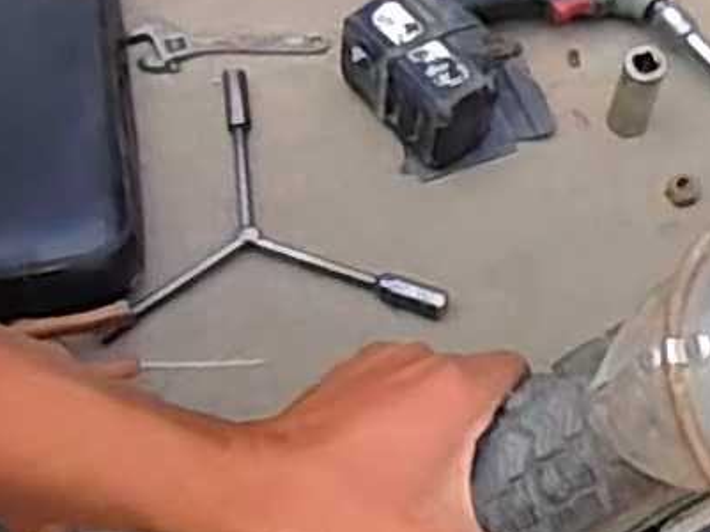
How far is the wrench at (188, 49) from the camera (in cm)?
91.2
